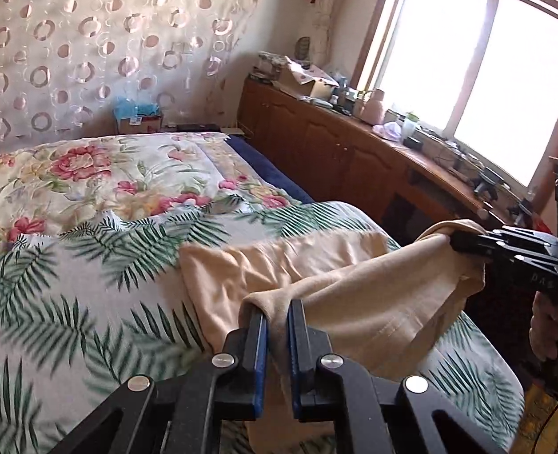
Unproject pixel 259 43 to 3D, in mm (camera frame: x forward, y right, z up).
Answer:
(1811, -149, 1448)

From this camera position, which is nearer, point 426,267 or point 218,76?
point 426,267

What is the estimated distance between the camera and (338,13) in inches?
63.46

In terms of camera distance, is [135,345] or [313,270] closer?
[135,345]

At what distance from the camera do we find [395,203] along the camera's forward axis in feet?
4.267

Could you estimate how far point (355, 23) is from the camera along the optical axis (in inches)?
61.16

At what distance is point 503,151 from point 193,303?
172.7 cm

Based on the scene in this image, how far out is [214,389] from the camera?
0.064 m

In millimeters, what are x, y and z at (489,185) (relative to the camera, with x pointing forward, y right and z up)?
(1037, 1023, 219)

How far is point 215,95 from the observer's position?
1886 mm

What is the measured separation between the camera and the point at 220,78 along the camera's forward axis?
5.960 feet

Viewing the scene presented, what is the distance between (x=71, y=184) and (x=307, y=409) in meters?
0.992

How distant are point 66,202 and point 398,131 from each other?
154.3 centimetres

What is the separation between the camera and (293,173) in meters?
1.777

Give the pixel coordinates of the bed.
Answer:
(40, 280)

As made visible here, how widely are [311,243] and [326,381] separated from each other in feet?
0.815

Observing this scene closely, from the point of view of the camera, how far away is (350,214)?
460 mm

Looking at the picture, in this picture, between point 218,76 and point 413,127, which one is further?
point 218,76
